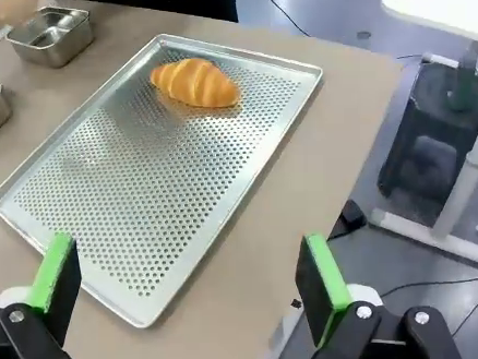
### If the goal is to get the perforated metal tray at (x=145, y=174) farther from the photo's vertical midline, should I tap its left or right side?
Right.

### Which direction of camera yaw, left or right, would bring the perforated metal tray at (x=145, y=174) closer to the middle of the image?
Left.

